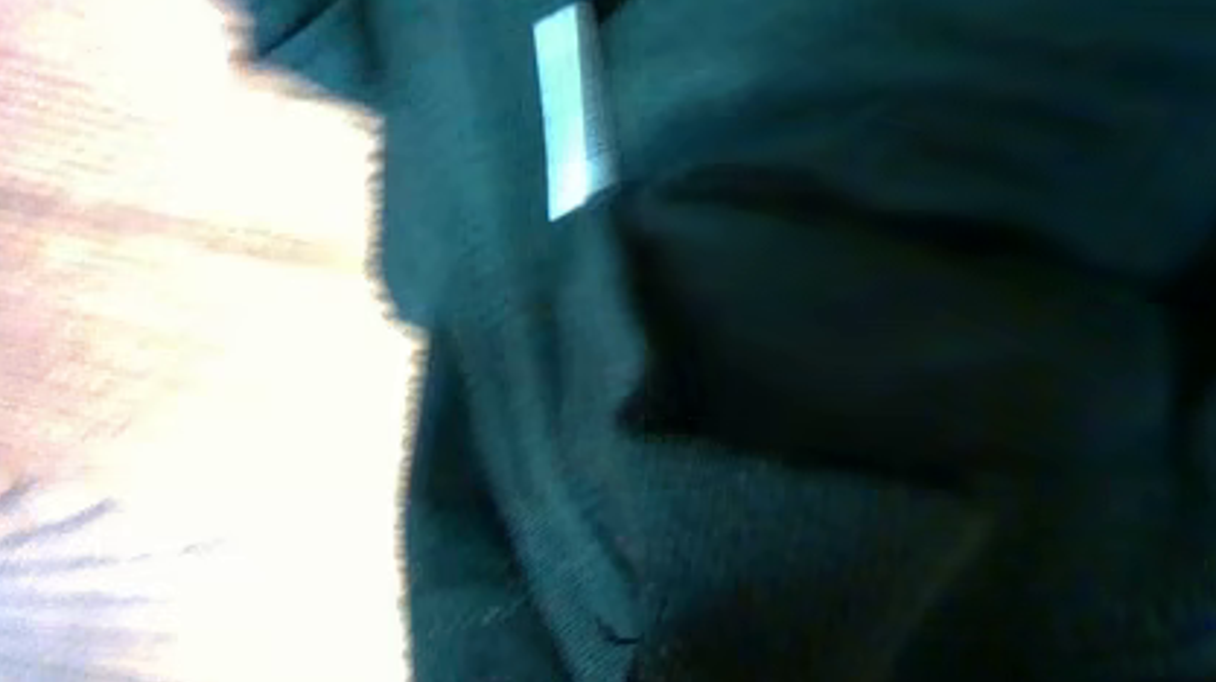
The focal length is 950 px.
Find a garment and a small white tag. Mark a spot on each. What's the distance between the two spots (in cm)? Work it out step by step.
Garment: pixel (1039, 479), depth: about 16.2 cm
Small white tag: pixel (578, 150), depth: about 18.7 cm
Gap in the image plane: about 10.5 cm
Depth gap = 18.7 - 16.2 = 2.5 cm
Total distance = sqrt(gap in the image plane^2 + depth gap^2) = sqrt(10.5^2 + 2.5^2) = 10.8 cm
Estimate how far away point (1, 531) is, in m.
0.306
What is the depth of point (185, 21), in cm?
21.7
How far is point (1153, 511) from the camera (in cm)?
15.8
